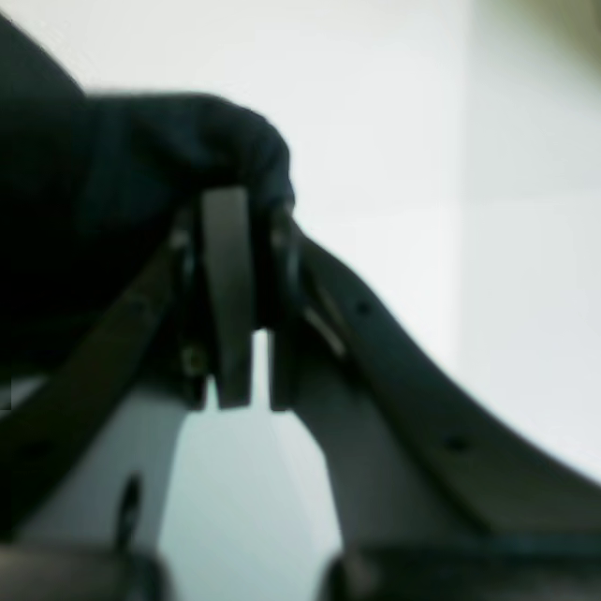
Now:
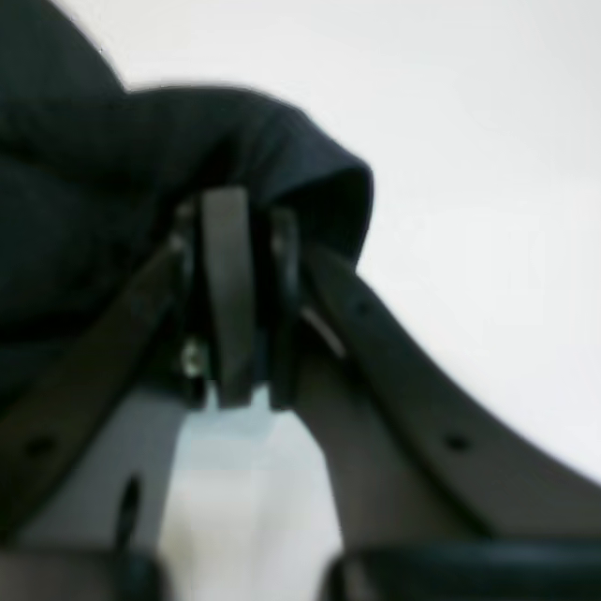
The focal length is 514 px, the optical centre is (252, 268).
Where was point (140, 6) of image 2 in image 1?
[127, 66]
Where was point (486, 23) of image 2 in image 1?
[383, 96]
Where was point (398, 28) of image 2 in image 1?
[320, 95]
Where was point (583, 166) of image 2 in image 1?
[447, 194]
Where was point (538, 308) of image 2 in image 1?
[414, 286]
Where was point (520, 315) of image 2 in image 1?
[402, 290]
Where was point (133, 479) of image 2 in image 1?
on the gripper
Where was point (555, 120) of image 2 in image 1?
[429, 163]
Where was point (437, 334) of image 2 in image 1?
hidden
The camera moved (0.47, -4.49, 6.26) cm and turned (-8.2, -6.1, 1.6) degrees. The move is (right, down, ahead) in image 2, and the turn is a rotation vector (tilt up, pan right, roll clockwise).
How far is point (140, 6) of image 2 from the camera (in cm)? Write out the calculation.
In image 1: (127, 66)
Lens distortion: small
Without the rotation = (127, 66) rotated by (8.2, 6.1, -1.6) degrees = (170, -16)
Shift in x = 170 − 140 = 30 px
Pixels from centre = 170 − 252 = -82 px
Depth = (focal length × move right − pixels from centre × move ahead) ÷ shift = (514 × 0.47 − (-82) × 6.26) ÷ 30 = (241.58 − (-513.32)) ÷ 30 = 754.9 ÷ 30 = 25.2 cm
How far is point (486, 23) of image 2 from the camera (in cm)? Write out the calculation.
In image 1: (383, 96)
Lens distortion: small
Without the rotation = (383, 96) rotated by (8.2, 6.1, -1.6) degrees = (447, -3)
Shift in x = 447 − 486 = -39 px
Pixels from centre = 447 − 252 = 195 px
Depth = (focal length × move right − pixels from centre × move ahead) ÷ shift = (514 × 0.47 − 195 × 6.26) ÷ (-39) = (241.58 − 1220.7) ÷ (-39) = -979.12 ÷ (-39) = 25.1 cm
